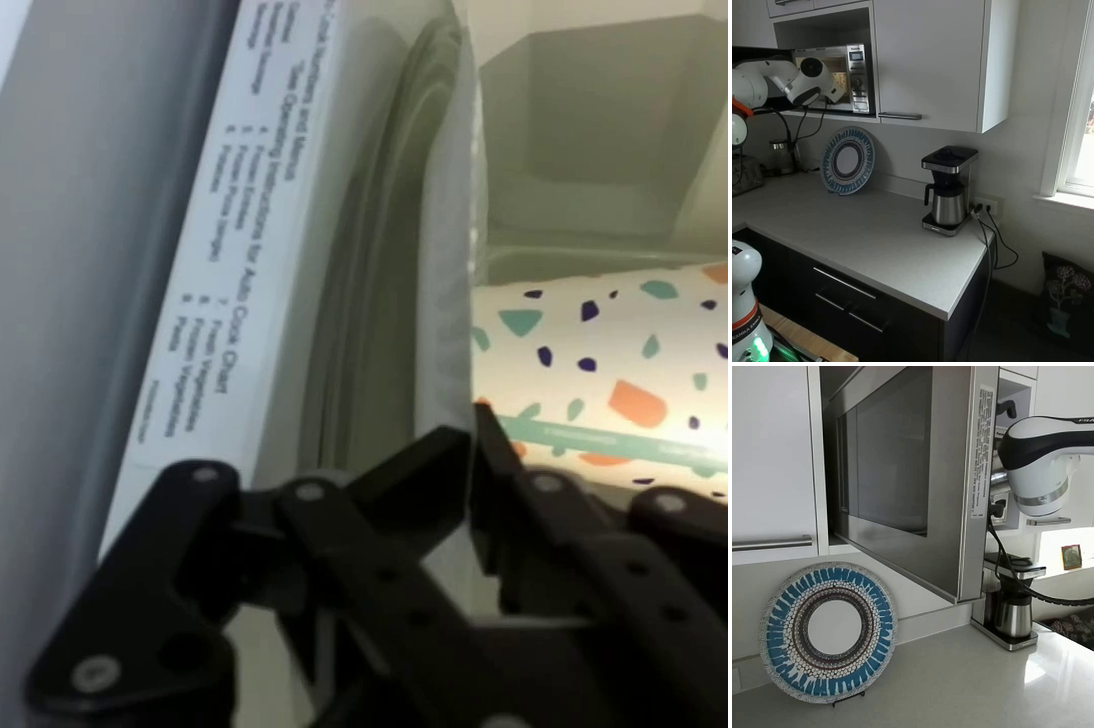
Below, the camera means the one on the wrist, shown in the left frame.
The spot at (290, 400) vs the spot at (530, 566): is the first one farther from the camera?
Yes.
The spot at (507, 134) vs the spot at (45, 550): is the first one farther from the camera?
Yes.
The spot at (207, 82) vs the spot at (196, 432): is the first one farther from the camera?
Yes.
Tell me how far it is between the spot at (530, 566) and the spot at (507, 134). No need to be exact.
31 cm.
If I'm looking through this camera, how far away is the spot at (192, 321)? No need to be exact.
16 cm.
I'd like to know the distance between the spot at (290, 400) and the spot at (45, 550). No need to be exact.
6 cm.
